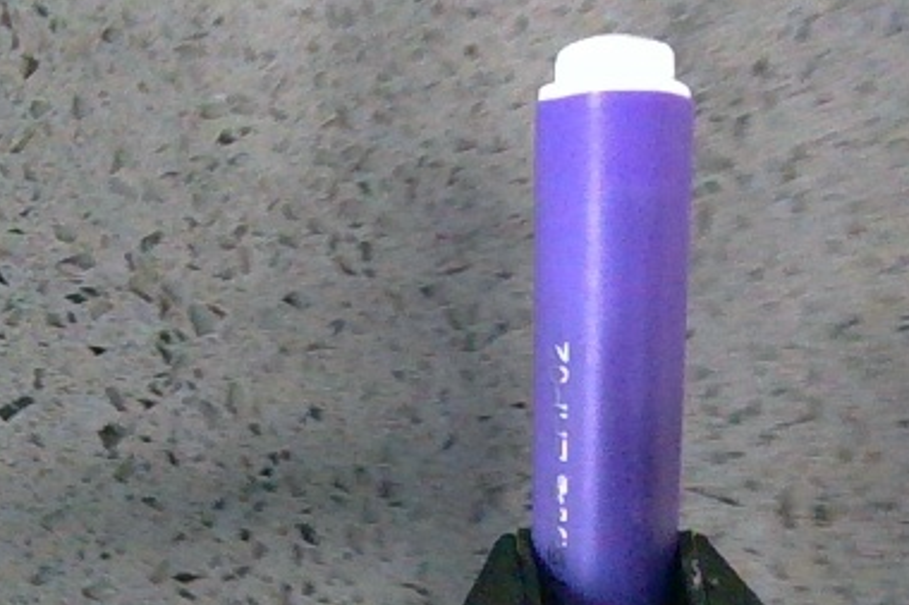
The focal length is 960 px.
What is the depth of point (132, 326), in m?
0.113
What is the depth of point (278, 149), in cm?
11.8
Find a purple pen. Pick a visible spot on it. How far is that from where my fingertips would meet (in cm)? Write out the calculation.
Where the fingertips would meet: pixel (590, 574), depth ≈ 10.2 cm
Purple pen: pixel (615, 108), depth ≈ 8.6 cm
Forward = object depth − fingertip depth = 8.6 − 10.2 = -1.6 cm
Right of the fingertips ≈ 0.1 cm
Down from the fingertips ≈ -4.5 cm
Distance = √(forward² + right² + down²) = √((-1.6)² + 0.1² + (-4.5)²) = 4.8 cm
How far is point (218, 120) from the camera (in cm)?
11.7
